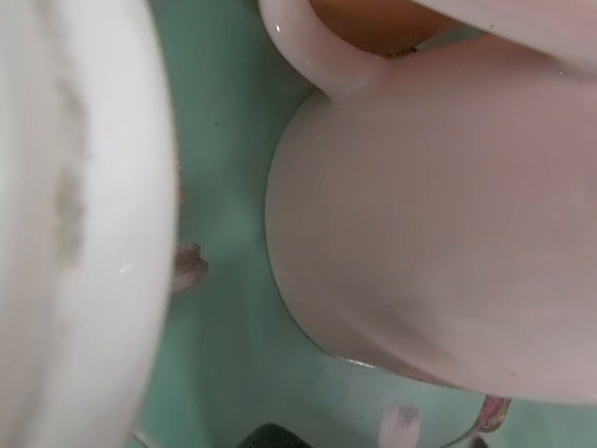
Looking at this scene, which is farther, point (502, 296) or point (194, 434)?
point (194, 434)

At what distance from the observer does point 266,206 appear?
14.8 cm

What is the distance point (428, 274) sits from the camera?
113mm

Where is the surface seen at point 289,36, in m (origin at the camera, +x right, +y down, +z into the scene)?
(-0.001, -0.041, 0.127)

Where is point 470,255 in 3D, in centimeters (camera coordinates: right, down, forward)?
(3.4, 0.5, 10.5)

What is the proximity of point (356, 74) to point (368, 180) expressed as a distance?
1.01 inches

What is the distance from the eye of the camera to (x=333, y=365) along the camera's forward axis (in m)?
0.163

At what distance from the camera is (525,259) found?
0.320ft

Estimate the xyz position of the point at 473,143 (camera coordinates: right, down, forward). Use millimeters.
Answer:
(34, -15, 104)

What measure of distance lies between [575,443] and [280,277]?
0.165 m

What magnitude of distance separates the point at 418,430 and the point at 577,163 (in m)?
0.115

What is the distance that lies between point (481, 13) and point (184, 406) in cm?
10.4

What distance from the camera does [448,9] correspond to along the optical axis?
0.323 ft

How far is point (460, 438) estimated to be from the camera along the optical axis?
191 millimetres

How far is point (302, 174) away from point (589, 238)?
2.75 inches

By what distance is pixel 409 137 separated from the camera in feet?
0.378

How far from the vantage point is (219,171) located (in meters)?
0.142

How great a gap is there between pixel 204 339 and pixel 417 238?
0.192 ft

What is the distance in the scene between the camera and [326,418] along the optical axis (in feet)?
0.527
